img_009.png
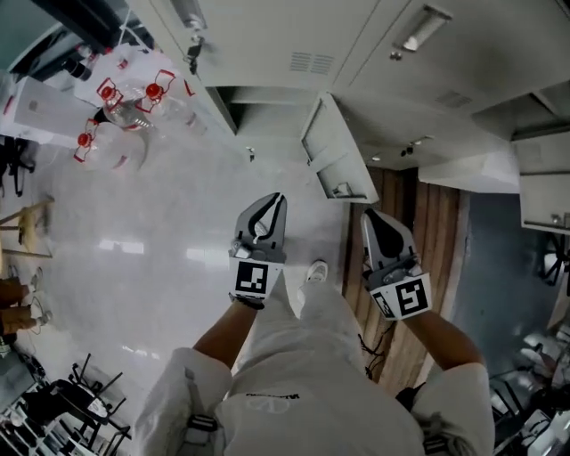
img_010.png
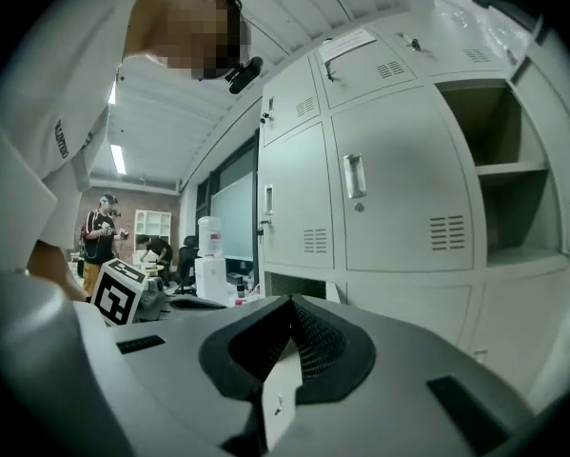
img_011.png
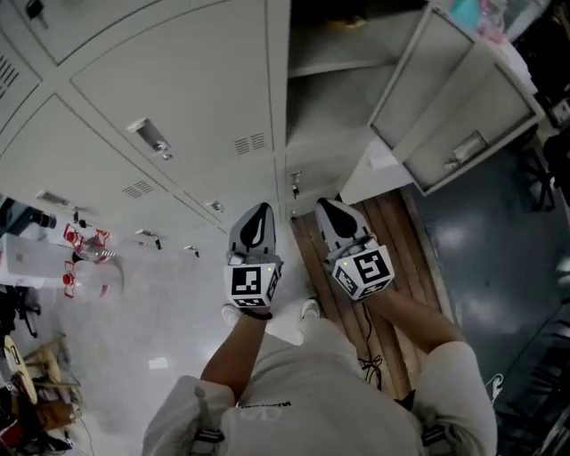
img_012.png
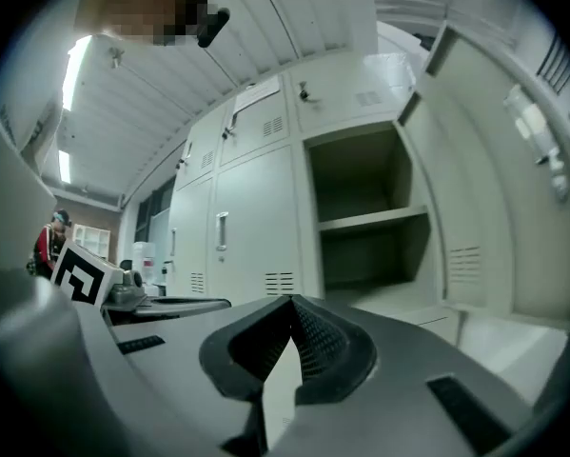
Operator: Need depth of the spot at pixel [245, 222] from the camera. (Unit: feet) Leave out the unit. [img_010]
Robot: 6.5
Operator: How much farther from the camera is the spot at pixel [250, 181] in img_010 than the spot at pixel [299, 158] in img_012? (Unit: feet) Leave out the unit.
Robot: 5.3
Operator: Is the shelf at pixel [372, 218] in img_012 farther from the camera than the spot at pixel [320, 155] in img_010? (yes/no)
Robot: No
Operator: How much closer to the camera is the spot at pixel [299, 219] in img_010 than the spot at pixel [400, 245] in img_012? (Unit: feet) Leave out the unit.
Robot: 0.2
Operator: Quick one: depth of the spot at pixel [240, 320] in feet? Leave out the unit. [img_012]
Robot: 0.2
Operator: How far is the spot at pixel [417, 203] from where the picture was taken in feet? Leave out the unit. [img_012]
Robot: 1.0
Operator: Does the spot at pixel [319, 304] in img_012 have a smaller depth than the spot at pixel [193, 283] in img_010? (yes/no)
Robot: Yes
